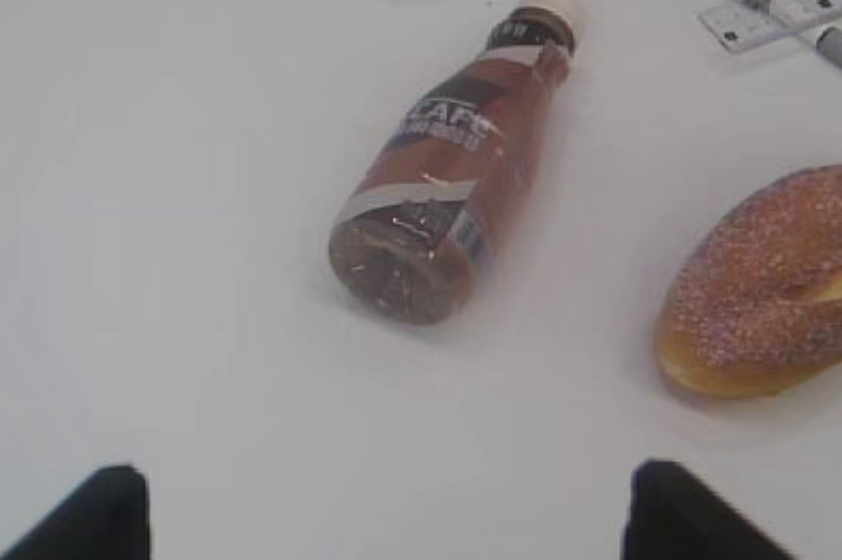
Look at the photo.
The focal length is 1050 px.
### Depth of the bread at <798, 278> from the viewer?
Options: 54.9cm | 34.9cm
34.9cm

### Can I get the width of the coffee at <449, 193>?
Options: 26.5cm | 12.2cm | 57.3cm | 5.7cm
5.7cm

